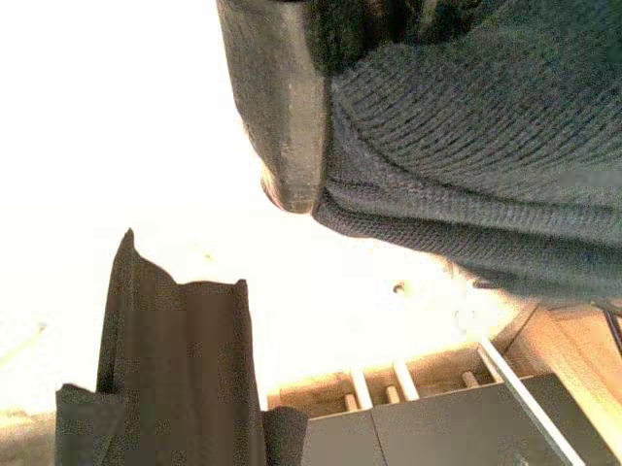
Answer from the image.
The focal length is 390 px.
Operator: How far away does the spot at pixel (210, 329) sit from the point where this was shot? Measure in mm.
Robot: About 848 mm from the camera.
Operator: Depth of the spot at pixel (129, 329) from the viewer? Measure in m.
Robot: I'd estimate 0.638 m.
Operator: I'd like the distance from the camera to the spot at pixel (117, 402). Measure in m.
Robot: About 0.512 m from the camera.
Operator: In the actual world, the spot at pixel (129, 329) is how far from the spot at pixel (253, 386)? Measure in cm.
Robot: Roughly 28.2 cm.
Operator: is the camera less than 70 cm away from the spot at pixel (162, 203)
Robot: No.
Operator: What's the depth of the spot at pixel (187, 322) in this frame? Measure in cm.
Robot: It's about 82.0 cm away.
